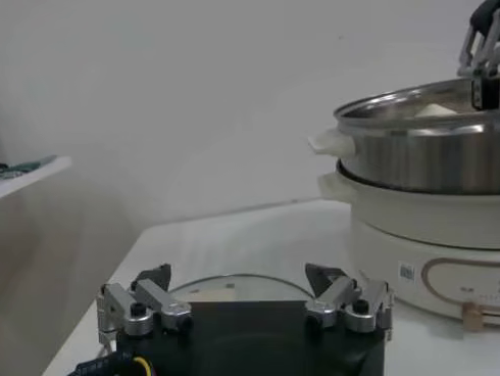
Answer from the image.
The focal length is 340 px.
Prompt: Tell me the distance from the camera to the cream handle located at (333, 144). Report lengths in inches. Just the number.
Response: 15.4

Prompt: How wide does the hand have to open to take the cream handle located at (333, 144)? Report lengths in inches. Just the number.
Response: 1.9

